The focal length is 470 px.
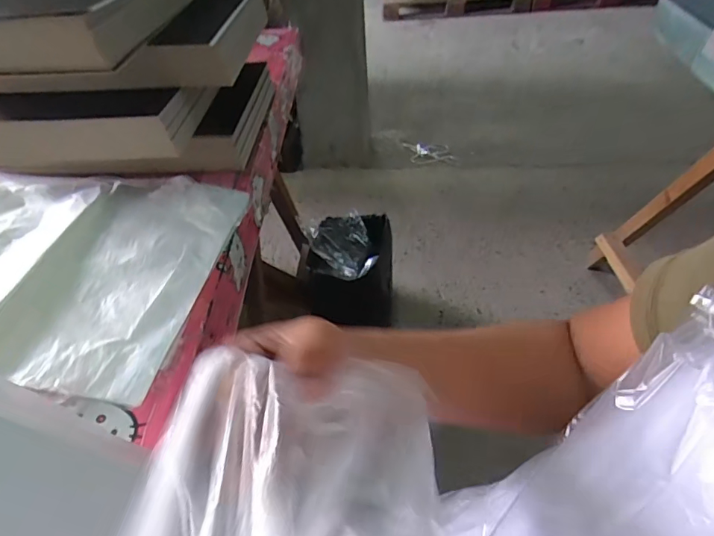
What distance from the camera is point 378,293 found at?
1385mm

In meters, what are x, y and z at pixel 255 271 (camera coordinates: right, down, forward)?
(-0.274, 0.009, 1.267)

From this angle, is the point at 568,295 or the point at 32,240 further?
the point at 568,295

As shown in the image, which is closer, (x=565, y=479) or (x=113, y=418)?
(x=565, y=479)

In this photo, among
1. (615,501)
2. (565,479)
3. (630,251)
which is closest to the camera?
(615,501)

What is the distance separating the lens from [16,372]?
0.428 meters

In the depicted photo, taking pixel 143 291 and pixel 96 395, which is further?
pixel 143 291

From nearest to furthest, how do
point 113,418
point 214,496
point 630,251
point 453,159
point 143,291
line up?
point 214,496, point 113,418, point 143,291, point 630,251, point 453,159

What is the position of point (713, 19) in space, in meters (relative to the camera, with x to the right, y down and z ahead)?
(0.781, -0.543, 1.041)

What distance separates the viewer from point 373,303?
1.442 metres

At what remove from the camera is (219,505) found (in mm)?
156

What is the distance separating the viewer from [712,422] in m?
0.186

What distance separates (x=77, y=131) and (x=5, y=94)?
15.4 cm

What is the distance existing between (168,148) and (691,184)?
1190 mm

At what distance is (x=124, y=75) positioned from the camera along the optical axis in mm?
577

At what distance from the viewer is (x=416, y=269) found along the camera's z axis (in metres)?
1.685

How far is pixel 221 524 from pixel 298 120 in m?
2.049

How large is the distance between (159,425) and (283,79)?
0.730m

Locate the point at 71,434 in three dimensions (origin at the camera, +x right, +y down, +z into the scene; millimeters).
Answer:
(-179, 104, 293)

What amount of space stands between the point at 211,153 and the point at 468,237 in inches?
52.32

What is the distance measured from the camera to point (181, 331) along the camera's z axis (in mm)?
459

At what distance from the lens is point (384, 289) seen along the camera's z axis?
4.368 feet

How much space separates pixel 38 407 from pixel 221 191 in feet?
1.242
